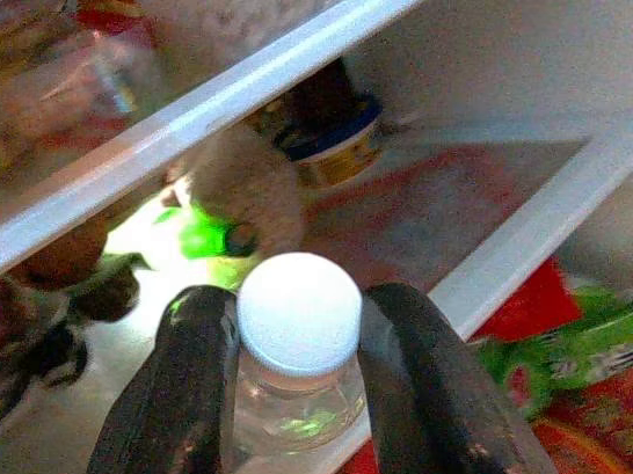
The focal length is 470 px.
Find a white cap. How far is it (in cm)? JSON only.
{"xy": [299, 306], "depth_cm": 9.7}
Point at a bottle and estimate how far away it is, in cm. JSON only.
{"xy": [299, 381], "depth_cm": 9.4}
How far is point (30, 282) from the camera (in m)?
0.353
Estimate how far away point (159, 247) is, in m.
0.445
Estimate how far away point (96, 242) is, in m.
0.377
